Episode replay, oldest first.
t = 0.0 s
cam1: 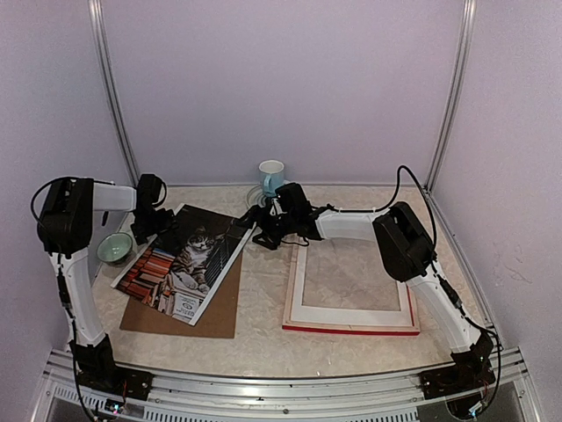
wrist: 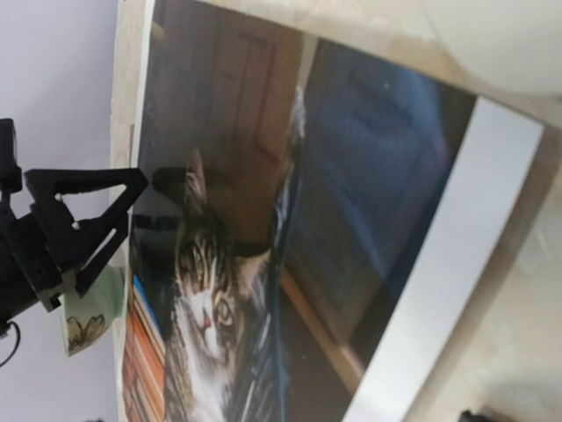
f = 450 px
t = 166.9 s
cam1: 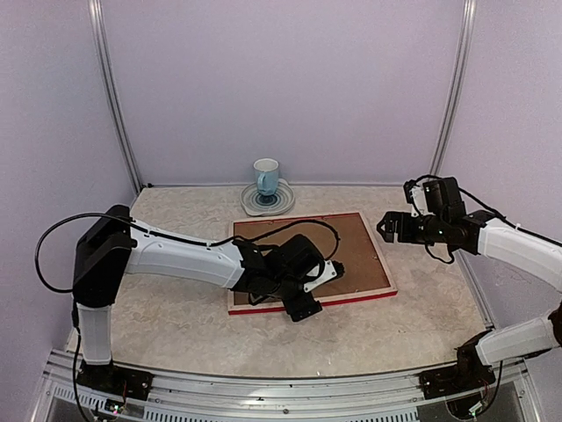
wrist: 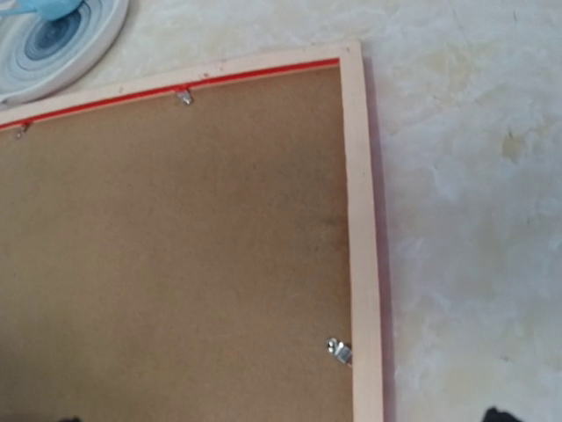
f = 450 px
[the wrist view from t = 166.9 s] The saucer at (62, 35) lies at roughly 16.3 inches from the camera.
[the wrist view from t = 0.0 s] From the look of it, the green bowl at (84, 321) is 15.0 inches from the camera.
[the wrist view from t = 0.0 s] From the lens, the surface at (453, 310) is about 3.7 inches away.
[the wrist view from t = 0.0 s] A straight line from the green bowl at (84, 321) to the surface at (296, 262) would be 12.1 inches long.
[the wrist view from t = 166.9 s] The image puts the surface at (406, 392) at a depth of 8.9 inches.
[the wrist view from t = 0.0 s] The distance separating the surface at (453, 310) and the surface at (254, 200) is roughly 3.7 inches.
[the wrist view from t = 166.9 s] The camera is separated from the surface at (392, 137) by 11.2 inches.
